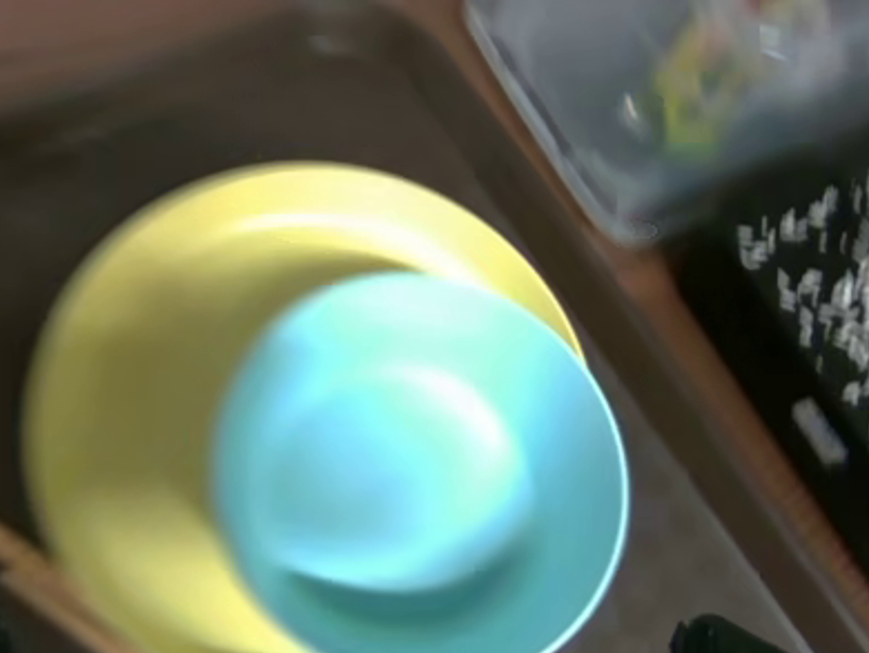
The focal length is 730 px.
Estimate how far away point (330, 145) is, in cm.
29.4
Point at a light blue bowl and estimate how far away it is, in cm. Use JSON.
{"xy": [424, 478], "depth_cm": 24.9}
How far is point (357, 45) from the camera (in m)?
0.309
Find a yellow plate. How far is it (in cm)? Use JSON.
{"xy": [270, 230], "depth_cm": 26.0}
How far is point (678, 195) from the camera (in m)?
0.294
